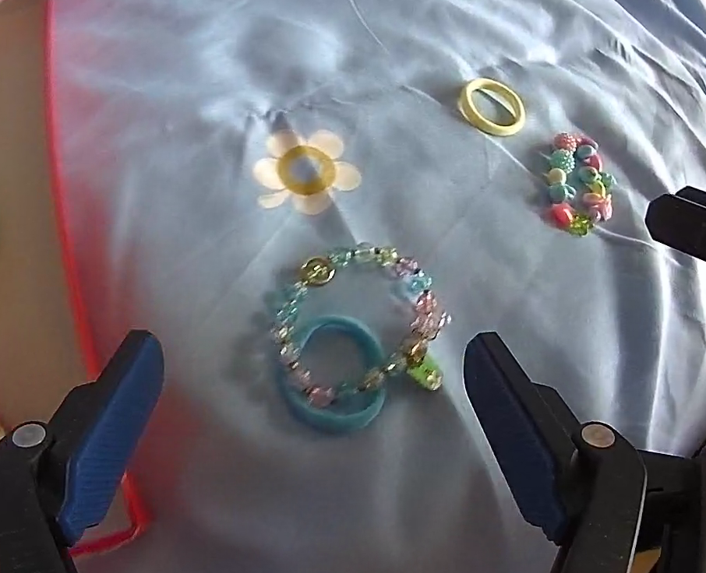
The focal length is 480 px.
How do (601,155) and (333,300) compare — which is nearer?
(333,300)

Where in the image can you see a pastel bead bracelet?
[360, 316]

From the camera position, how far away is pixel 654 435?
186mm

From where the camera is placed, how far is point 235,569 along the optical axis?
12.7 centimetres

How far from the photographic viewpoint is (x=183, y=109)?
7.90 inches

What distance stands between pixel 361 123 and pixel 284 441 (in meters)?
0.149

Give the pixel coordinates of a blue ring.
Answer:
(337, 416)

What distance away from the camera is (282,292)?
0.572 feet

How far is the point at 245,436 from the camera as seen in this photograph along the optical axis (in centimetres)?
14.7

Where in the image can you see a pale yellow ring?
(489, 105)

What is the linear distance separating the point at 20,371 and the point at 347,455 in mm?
118

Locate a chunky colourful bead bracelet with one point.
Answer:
[575,184]

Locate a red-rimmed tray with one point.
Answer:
(44, 138)

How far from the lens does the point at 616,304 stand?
200 mm

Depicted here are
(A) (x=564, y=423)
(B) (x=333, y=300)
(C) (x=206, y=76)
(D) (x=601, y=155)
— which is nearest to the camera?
(A) (x=564, y=423)

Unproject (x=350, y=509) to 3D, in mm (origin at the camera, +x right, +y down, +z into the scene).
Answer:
(0, 71, 141)

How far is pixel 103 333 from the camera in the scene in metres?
0.152

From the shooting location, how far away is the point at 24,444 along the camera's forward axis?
6.7cm

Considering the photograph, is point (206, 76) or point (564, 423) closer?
point (564, 423)

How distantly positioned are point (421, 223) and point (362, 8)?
14.6cm

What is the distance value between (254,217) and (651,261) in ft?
0.646

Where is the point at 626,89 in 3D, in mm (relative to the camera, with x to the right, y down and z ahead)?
(204, -134, 287)
